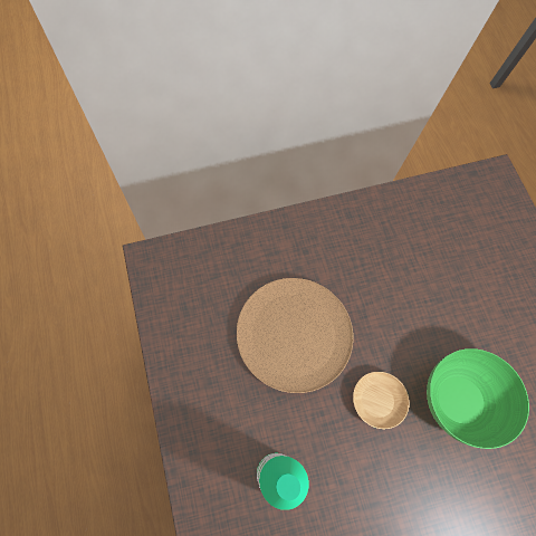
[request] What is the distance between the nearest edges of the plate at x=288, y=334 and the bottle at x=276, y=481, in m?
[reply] 0.099
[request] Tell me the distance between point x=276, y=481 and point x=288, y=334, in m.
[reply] 0.296
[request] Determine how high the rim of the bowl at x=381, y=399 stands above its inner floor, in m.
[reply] 0.020
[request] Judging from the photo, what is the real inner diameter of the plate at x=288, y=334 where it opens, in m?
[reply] 0.207
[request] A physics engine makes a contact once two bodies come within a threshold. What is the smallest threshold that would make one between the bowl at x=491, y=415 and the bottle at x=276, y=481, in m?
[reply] 0.233
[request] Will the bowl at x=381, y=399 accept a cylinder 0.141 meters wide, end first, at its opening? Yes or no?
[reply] no
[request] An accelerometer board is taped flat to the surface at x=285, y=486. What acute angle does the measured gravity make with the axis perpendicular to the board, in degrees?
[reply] 0
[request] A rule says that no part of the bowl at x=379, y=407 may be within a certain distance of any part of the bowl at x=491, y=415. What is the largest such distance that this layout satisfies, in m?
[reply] 0.029
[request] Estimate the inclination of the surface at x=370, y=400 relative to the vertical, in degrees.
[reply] 90
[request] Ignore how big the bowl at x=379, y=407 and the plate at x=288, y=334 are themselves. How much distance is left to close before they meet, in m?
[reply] 0.031
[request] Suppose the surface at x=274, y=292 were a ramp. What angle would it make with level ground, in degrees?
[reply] 21
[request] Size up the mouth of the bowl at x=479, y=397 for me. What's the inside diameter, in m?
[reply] 0.152
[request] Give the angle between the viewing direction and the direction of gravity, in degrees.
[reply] 20
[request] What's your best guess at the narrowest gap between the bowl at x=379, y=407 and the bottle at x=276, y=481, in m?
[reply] 0.134
